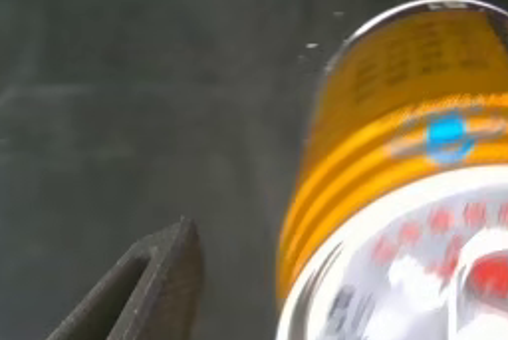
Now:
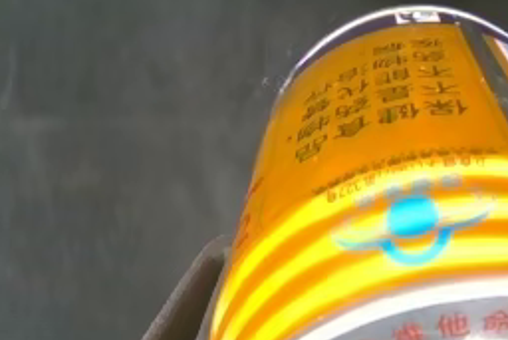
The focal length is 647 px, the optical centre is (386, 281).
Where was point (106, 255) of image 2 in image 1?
[139, 229]
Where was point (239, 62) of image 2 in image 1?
[283, 14]
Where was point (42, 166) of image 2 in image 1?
[69, 134]
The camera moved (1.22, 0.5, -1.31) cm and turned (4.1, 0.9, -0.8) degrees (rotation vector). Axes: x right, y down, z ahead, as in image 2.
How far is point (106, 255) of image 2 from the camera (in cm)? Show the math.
In image 1: (139, 229)
Lens distortion: small
Without the rotation = (139, 229) rotated by (-4.1, -0.9, 0.8) degrees = (129, 272)
Disparity in x = 129 - 106 = 23 px
Pixels from centre = 129 - 386 = -257 px
Depth = (focal length × move right - pixels from centre × move ahead) / disparity = (647 × 1.22 - (-257) × (-1.31)) / 23 = (789.34 - 336.67) / 23 = 452.67 / 23 = 19.7 cm
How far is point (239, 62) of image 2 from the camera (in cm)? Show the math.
In image 1: (283, 14)
Lens distortion: small
Without the rotation = (283, 14) rotated by (-4.1, -0.9, 0.8) degrees = (279, 65)
Disparity in x = 279 - 239 = 40 px
Pixels from centre = 279 - 386 = -107 px
Depth = (focal length × move right - pixels from centre × move ahead) / disparity = (647 × 1.22 - (-107) × (-1.31)) / 40 = (789.34 - 140.17) / 40 = 649.17 / 40 = 16.2 cm
